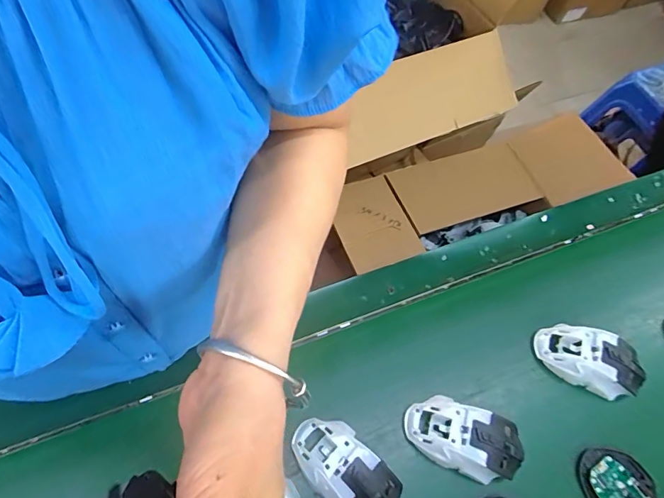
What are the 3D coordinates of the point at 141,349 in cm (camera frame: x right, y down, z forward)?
(-14.6, 7.6, 32.0)

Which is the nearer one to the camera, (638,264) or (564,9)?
(638,264)

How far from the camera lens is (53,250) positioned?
17.4cm

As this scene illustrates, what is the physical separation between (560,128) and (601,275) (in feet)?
2.402

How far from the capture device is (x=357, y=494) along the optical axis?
0.408 m

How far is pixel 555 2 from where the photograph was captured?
6.197 ft

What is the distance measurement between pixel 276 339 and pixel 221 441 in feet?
0.180

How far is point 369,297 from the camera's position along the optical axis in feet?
1.751

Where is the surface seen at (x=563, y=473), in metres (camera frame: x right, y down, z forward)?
(0.235, 0.230, 0.474)

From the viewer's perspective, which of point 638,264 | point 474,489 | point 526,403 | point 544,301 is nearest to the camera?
point 474,489

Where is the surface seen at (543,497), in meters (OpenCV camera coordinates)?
(0.207, 0.247, 0.458)

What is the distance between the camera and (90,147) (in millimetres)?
149

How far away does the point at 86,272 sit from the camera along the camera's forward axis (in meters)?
0.194

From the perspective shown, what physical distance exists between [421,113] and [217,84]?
94.4cm

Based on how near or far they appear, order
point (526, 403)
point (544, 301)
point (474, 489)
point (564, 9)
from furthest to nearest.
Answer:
point (564, 9) > point (544, 301) > point (526, 403) > point (474, 489)

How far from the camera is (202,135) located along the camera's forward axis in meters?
0.169

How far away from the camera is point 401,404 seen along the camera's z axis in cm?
48.5

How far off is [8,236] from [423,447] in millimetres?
422

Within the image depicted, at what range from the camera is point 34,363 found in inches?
7.63

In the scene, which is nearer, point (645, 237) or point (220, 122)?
point (220, 122)

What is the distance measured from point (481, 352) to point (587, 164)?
829mm

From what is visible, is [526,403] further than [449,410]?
Yes

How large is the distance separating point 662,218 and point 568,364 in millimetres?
307
